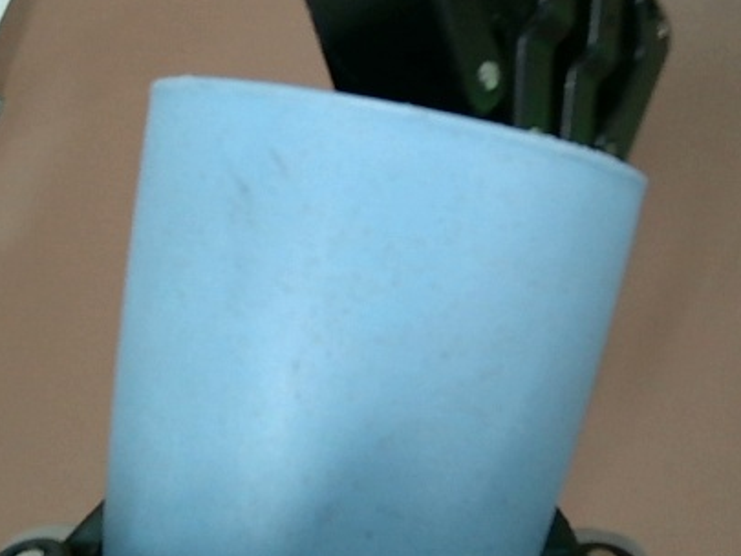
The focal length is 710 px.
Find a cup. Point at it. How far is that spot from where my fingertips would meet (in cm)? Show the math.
Where the fingertips would meet: pixel (334, 504), depth ≈ 16.4 cm
Cup: pixel (370, 288), depth ≈ 9.9 cm
Forward = object depth - fingertip depth = 9.9 - 16.4 = -6.5 cm
Right of the fingertips ≈ 0.9 cm
Down from the fingertips ≈ -5.5 cm
Distance = sqrt(forward^2 + right^2 + down^2) = sqrt((-6.5)^2 + 0.9^2 + (-5.5)^2) = 8.6 cm
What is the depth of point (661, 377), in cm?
48.0
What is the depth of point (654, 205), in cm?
48.8
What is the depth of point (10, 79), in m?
0.595
